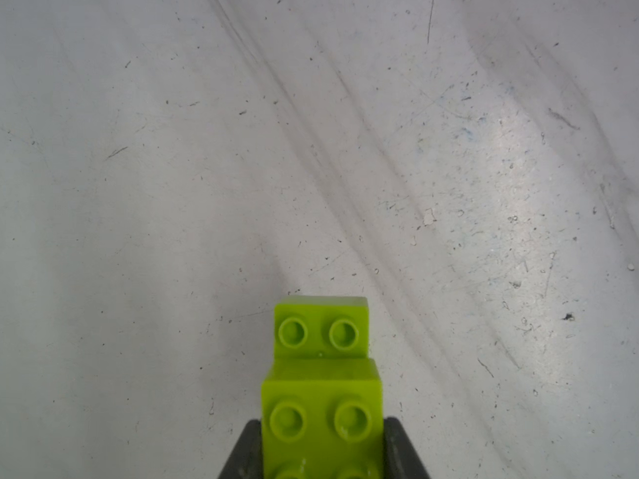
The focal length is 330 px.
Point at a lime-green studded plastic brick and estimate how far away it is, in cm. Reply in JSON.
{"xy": [322, 390], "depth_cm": 8.5}
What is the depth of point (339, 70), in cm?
19.3
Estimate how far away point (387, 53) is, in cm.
19.1
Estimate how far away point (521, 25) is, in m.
0.185
